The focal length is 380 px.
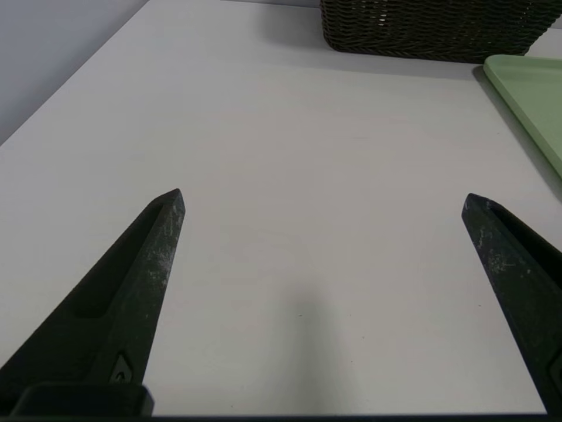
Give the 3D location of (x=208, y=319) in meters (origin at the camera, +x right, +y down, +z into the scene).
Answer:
(-0.037, 0.055, 0.193)

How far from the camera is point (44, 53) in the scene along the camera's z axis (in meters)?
0.36

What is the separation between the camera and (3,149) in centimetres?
28.5

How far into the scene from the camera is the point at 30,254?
0.22 meters

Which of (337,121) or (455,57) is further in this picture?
(455,57)

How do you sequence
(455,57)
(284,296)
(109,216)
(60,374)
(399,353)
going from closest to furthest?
1. (60,374)
2. (399,353)
3. (284,296)
4. (109,216)
5. (455,57)

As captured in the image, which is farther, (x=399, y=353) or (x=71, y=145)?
(x=71, y=145)

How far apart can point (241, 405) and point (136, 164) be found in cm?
18.7

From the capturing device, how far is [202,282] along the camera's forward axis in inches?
8.21

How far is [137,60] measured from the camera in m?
0.40

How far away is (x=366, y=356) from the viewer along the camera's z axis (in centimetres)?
18.1

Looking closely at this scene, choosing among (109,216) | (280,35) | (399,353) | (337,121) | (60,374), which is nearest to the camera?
(60,374)

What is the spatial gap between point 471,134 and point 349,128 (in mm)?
109

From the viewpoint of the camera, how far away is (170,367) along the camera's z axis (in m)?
0.17

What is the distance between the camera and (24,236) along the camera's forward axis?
0.746ft

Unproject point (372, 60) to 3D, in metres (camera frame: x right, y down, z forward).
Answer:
(0.106, -0.173, 0.431)

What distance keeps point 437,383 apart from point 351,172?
0.16 metres

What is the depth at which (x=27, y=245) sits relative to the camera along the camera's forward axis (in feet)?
0.73

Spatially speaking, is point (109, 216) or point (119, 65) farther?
point (119, 65)

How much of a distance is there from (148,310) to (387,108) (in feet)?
1.03

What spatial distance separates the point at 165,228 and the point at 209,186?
0.16 metres

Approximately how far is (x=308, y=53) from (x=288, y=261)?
300mm

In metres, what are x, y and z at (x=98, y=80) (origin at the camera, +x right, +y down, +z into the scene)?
(-0.176, -0.126, 0.368)
